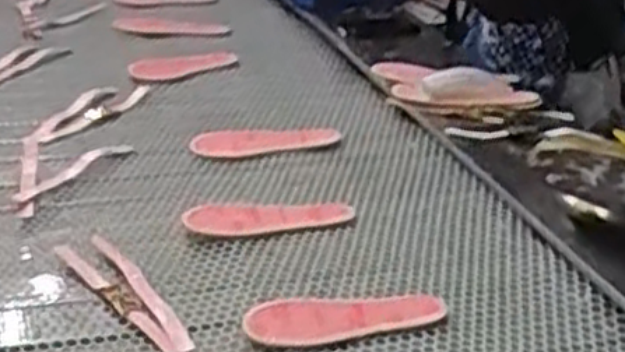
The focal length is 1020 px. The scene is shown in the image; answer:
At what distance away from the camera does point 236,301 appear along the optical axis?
1158 mm

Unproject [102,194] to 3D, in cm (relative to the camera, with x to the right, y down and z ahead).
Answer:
(-28.8, 2.6, 139.1)

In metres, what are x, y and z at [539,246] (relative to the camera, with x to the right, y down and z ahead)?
(0.289, 0.090, 1.315)

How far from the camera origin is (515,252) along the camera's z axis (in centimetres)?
129.0

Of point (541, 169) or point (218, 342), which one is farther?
point (541, 169)

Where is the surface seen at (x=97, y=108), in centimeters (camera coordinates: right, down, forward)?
(-34.4, -10.8, 161.6)

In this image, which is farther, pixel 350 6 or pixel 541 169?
pixel 350 6

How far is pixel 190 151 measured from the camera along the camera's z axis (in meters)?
1.476

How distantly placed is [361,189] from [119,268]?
398mm

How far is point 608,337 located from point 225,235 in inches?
18.45

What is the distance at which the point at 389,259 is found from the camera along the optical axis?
127.2 cm

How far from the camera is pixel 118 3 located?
6.932 ft

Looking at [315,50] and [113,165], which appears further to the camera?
[315,50]

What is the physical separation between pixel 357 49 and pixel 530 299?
883 millimetres

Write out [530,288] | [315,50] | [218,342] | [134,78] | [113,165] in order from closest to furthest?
1. [218,342]
2. [530,288]
3. [113,165]
4. [134,78]
5. [315,50]

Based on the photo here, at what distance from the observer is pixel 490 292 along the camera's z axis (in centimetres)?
120.5

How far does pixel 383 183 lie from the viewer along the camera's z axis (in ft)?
4.798

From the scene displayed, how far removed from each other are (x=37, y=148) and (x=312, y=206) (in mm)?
418

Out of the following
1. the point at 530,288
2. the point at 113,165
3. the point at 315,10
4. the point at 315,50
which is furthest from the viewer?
the point at 315,10

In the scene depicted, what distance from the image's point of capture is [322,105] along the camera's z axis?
5.469 feet

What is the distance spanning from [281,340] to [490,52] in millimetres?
967

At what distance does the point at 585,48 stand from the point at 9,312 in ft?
4.411

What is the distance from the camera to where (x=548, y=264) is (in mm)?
1275
